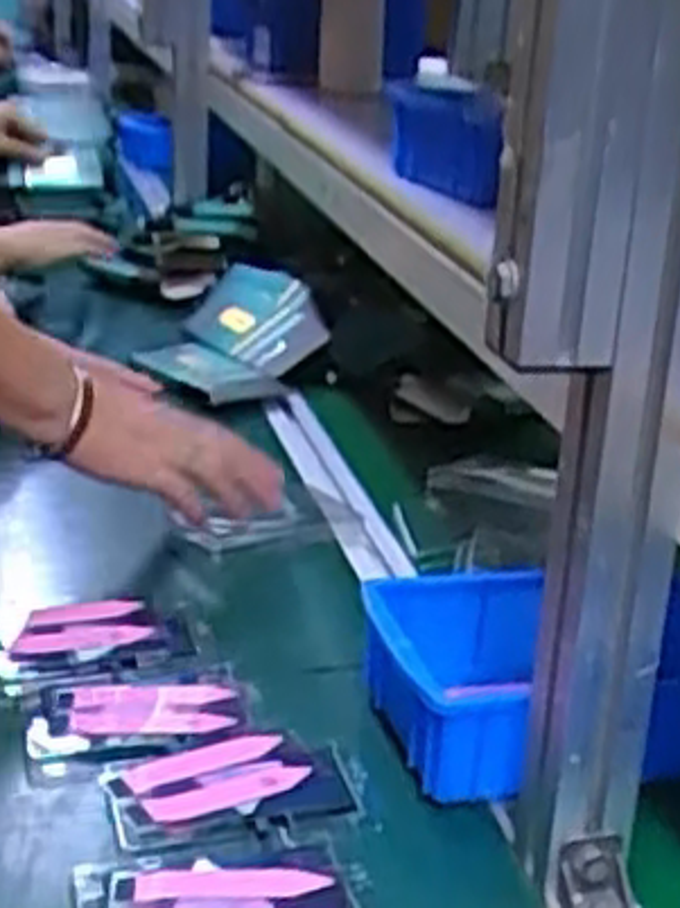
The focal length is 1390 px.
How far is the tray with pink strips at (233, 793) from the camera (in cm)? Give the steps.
Edge pixels: (109, 814), (344, 768)
Physical span ≈ 11.8 cm
Span in the image = sqrt((344 - 109)^2 + (814 - 768)^2) = 239 px
Distance from the camera = focal length * physical span / span in the image = 1390 * 11.8 / 239 = 68.6 cm
